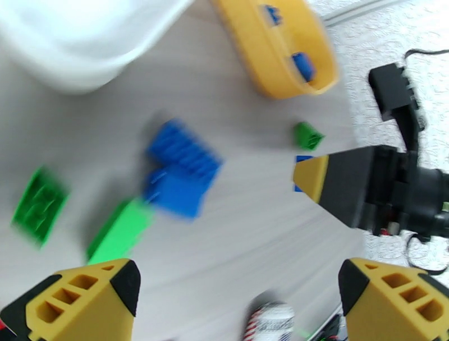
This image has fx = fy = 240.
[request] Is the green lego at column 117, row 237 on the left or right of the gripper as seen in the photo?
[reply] left
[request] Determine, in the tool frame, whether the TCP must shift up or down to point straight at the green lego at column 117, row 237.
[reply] down
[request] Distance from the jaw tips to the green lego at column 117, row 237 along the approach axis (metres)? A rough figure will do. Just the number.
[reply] 0.04
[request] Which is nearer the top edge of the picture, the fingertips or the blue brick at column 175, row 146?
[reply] The blue brick at column 175, row 146
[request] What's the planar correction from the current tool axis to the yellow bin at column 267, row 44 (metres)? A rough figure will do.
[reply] right 0.04; up 0.10
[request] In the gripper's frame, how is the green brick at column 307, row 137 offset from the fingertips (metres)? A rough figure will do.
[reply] right 0.11; down 0.03; forward 0.24
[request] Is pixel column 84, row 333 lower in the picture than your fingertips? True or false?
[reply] True
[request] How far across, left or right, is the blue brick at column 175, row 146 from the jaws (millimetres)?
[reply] left 47
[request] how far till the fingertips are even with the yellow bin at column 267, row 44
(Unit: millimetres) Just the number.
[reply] 214
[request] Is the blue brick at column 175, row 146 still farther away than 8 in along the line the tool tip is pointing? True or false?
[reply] False
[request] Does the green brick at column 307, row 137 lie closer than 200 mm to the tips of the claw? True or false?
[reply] False
